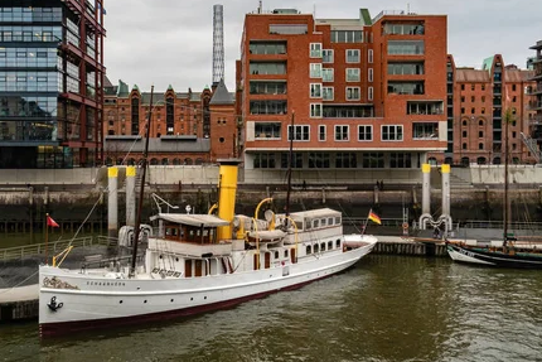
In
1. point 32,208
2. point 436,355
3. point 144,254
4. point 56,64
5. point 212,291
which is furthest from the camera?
point 56,64

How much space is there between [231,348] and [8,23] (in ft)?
201

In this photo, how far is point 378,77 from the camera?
67392 millimetres

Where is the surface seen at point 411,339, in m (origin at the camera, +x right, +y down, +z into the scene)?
(6.69, 7.53, 24.57)

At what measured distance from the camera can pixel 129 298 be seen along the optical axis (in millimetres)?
26356

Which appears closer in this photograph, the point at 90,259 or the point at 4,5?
the point at 90,259

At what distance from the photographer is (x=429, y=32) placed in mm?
63229

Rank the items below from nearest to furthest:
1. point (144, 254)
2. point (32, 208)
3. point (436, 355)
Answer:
point (436, 355)
point (144, 254)
point (32, 208)

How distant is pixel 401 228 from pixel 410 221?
741 centimetres

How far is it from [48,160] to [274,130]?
31752 millimetres

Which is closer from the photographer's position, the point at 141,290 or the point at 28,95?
the point at 141,290

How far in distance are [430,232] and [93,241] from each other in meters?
30.9

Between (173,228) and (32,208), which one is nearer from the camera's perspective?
(173,228)

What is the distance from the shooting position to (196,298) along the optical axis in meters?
28.6

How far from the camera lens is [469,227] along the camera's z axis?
53104 mm

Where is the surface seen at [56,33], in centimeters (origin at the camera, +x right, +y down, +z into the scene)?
(-2803, -1930, 6816)

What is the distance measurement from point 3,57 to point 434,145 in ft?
184

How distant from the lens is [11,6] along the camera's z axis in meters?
68.1

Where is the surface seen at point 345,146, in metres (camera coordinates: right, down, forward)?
(9.31, -4.22, 63.52)

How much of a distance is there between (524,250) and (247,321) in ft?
75.9

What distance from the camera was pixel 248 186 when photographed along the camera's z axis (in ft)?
212

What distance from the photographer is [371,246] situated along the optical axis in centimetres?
4069

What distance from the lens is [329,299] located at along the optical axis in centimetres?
3151
